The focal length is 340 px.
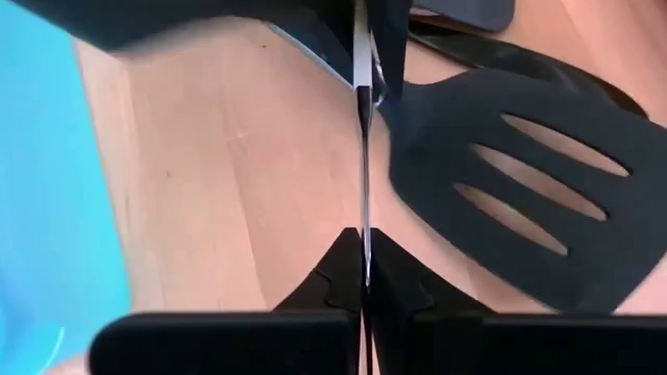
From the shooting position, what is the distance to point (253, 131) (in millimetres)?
177

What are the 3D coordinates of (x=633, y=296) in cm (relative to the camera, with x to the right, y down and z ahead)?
(13.1, 4.8, 14.6)

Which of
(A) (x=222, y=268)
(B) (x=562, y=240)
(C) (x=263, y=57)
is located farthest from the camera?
(C) (x=263, y=57)

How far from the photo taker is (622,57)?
16.9 centimetres

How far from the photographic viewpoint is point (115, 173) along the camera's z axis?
0.587 ft

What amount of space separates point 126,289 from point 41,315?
4.5 centimetres

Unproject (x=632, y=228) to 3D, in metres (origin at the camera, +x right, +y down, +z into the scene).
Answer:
(0.116, 0.017, 0.130)

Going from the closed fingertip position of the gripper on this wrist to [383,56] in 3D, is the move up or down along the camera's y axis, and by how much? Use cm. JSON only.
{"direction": "up", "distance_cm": 6.7}

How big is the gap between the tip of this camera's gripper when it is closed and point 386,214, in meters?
0.06

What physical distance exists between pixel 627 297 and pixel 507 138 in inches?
3.02

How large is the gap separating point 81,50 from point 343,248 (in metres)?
0.21

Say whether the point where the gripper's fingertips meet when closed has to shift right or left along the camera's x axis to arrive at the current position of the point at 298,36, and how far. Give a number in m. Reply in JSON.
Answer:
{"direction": "left", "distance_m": 0.023}

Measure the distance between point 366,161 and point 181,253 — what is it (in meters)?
0.10

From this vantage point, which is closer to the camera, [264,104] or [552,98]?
[552,98]

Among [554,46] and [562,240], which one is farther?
[554,46]

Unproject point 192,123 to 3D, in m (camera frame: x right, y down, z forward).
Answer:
(-0.075, -0.033, 0.181)

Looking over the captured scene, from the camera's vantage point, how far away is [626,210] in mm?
131

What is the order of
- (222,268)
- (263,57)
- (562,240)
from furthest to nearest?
1. (263,57)
2. (222,268)
3. (562,240)

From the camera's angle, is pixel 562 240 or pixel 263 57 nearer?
pixel 562 240

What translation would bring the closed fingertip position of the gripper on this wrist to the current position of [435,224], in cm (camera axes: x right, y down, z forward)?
(3.7, -0.1, 4.7)

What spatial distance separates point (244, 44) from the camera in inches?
7.44

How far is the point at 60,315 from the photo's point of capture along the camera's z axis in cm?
16.5

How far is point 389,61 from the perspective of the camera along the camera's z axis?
0.13 metres

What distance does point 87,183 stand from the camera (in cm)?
17.9

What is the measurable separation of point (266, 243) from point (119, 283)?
7.6 centimetres

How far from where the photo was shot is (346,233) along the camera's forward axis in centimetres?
10.1
